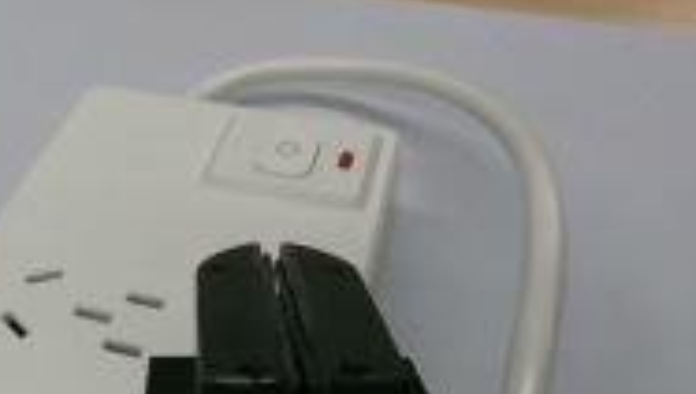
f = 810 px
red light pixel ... [348, 157]
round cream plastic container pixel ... no round cream plastic container in view
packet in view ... false
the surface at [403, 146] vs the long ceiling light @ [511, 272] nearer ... no long ceiling light visible
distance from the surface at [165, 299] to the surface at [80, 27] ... 15.8 cm
